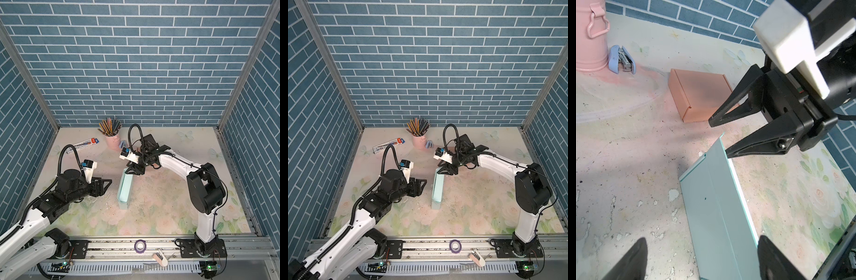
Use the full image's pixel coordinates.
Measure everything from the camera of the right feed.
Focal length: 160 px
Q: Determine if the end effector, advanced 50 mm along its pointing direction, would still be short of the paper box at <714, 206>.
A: Yes
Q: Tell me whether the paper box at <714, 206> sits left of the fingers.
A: No
